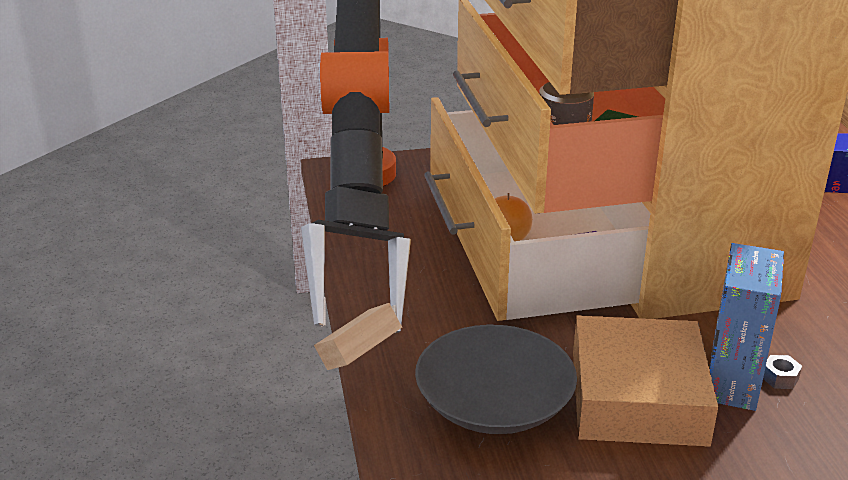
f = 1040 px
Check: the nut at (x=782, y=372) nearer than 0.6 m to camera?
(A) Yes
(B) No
B
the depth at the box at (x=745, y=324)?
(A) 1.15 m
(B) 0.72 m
A
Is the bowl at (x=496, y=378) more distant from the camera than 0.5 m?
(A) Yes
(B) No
A
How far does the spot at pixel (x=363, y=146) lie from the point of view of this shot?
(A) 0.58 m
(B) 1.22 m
B
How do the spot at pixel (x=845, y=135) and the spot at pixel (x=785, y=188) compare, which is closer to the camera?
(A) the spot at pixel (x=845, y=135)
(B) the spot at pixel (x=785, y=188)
B
